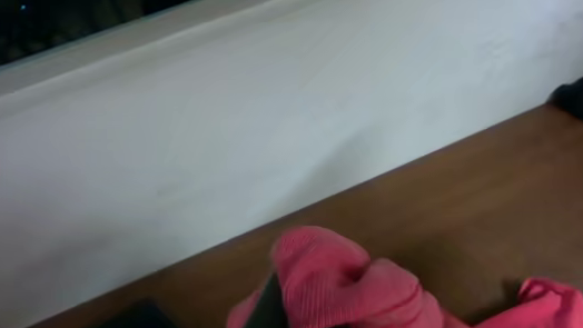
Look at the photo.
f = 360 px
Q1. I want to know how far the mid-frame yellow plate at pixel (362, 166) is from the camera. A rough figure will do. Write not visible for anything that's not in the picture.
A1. not visible

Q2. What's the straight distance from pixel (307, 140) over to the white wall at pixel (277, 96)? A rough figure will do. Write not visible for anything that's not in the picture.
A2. 102 mm

